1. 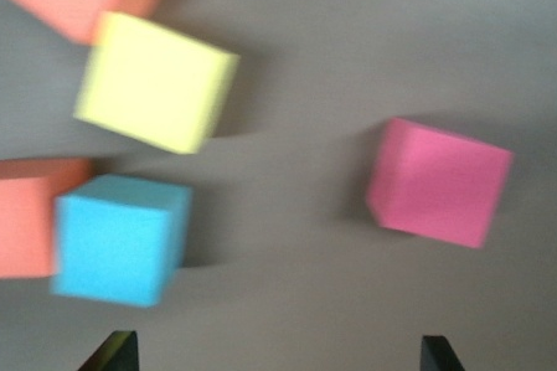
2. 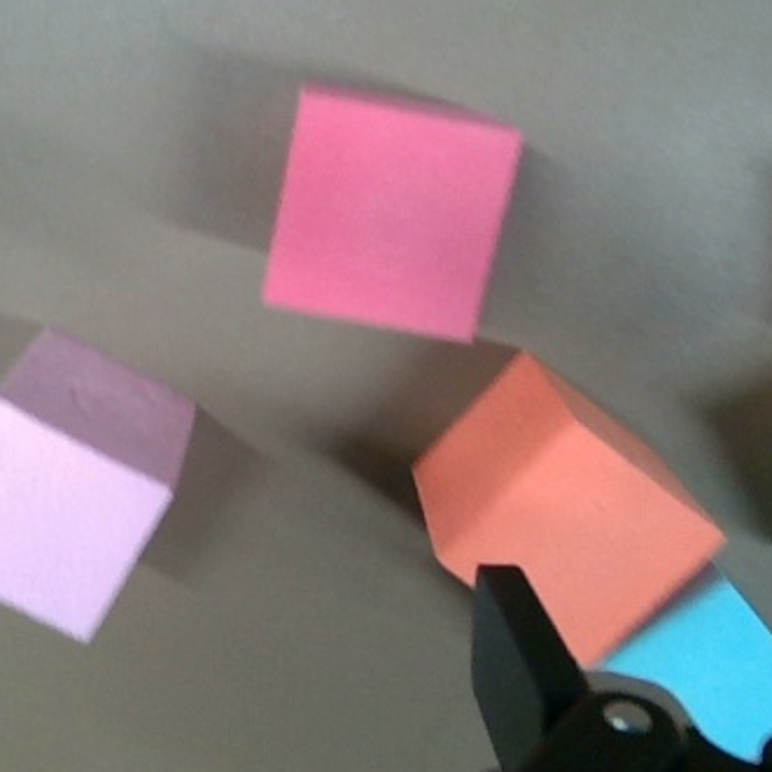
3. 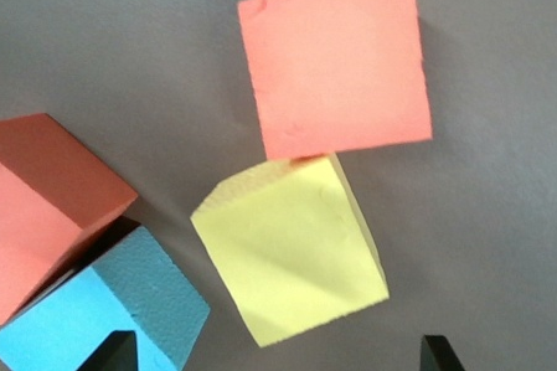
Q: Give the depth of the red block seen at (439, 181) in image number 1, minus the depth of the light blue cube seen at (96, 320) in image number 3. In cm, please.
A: 7.5cm.
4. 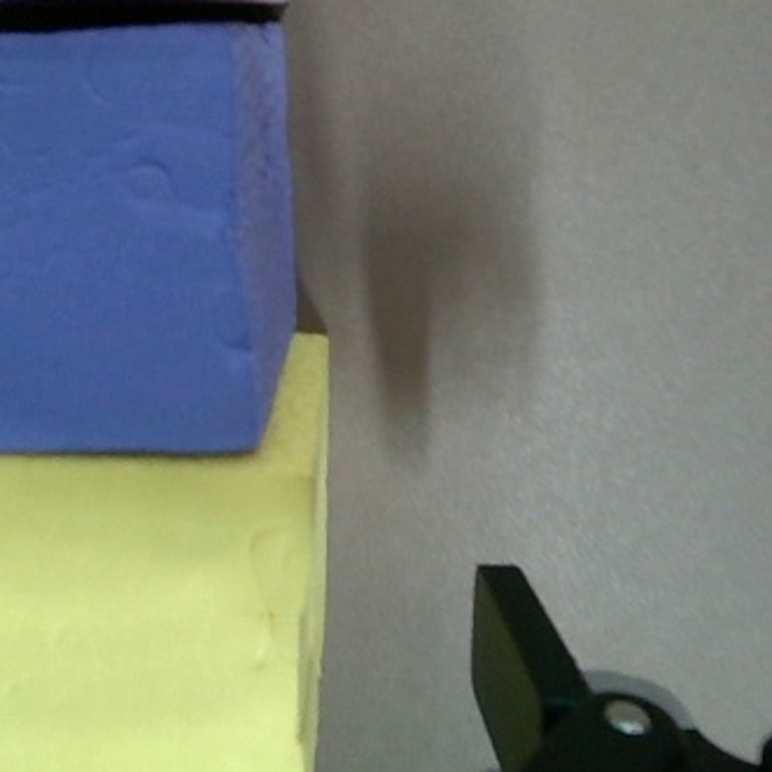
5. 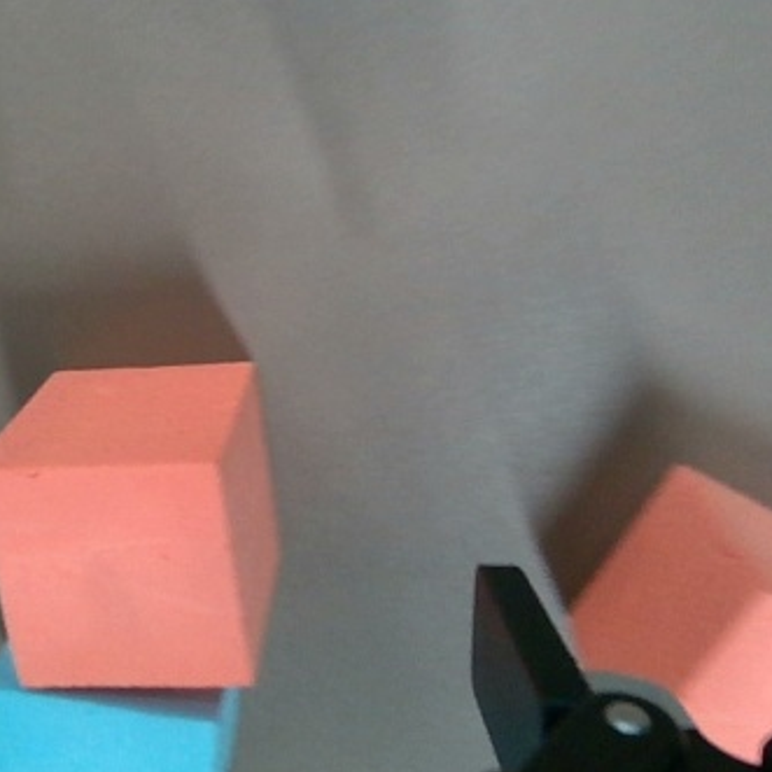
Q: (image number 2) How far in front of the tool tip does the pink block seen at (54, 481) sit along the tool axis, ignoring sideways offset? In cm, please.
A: About 9.9cm.
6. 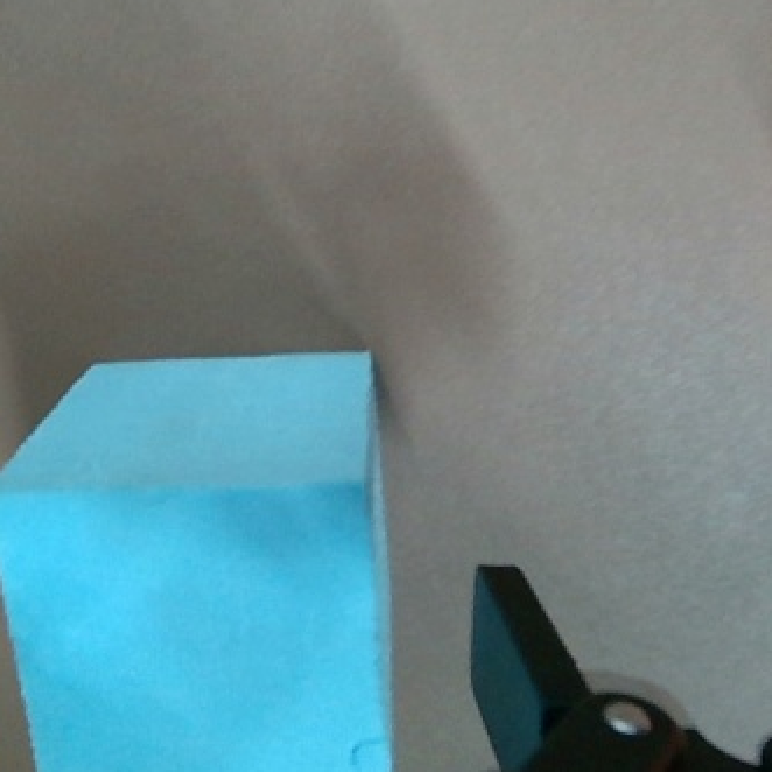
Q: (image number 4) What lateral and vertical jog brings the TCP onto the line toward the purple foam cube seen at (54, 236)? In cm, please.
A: 1.8cm left; 7.0cm up.
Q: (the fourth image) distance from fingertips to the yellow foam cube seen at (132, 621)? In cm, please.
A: About 3.0cm.
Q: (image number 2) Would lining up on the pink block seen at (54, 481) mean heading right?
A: No.
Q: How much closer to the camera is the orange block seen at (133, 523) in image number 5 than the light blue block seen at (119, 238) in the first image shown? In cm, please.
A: 6.9cm.
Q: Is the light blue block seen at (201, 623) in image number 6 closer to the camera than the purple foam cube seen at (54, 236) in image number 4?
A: No.
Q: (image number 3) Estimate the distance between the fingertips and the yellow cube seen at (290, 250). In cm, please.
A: About 4.2cm.
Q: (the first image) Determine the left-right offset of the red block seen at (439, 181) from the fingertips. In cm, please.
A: 8.4cm right.
